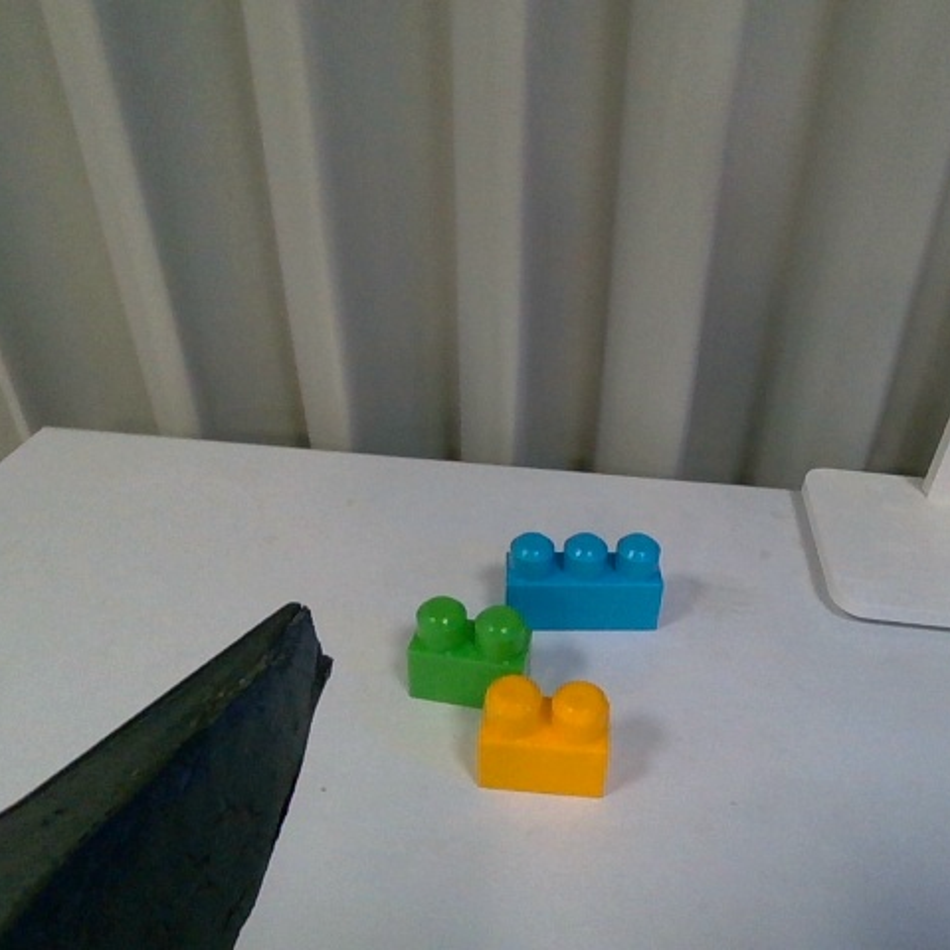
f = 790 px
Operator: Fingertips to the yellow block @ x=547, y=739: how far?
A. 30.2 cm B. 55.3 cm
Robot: A. 30.2 cm
